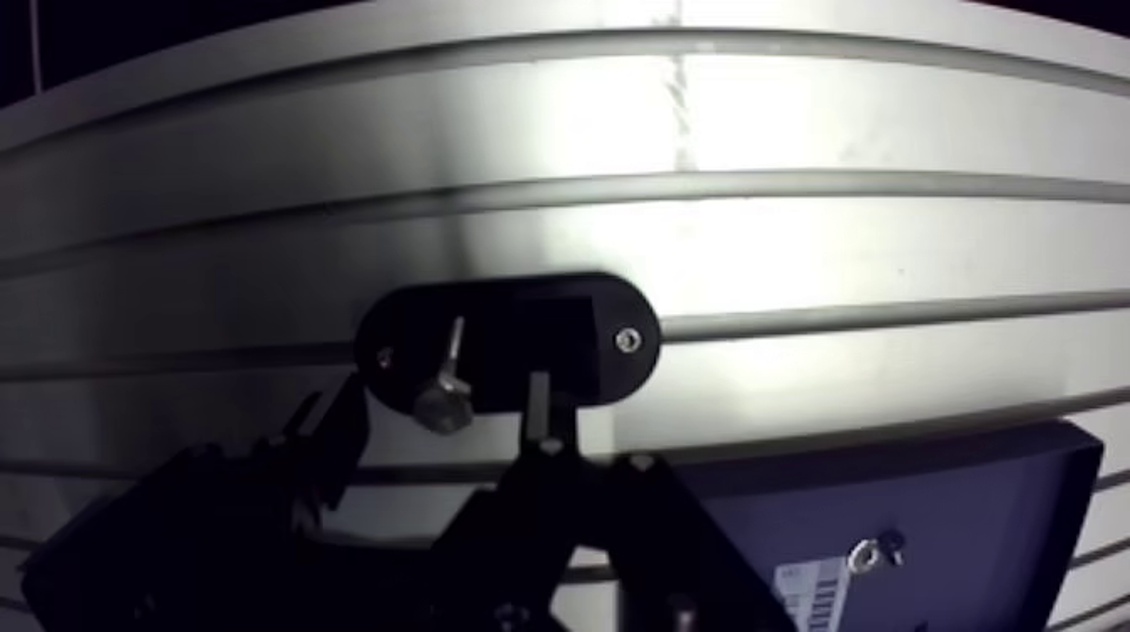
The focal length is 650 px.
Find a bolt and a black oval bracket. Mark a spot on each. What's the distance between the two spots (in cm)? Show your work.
Bolt: pixel (629, 342), depth ≈ 21.3 cm
Black oval bracket: pixel (567, 325), depth ≈ 19.8 cm
Difference in the image plane ≈ 2.1 cm
Depth difference = 21.3 - 19.8 = 1.5 cm
Distance = √(difference in the image plane² + depth difference²) = √(2.1² + 1.5²) = 2.6 cm
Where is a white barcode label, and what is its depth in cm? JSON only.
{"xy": [809, 582], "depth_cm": 24.3}
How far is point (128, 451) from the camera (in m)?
0.237
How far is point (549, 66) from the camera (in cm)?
20.0
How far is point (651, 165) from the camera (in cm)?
20.8
